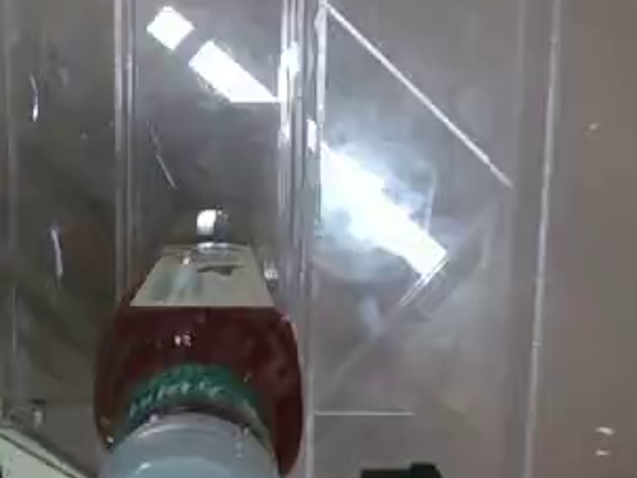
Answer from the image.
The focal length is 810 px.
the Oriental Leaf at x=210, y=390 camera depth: 19.6cm.
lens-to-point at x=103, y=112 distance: 41.8cm.
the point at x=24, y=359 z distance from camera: 43.1cm.
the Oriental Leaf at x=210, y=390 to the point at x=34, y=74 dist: 27.6cm.
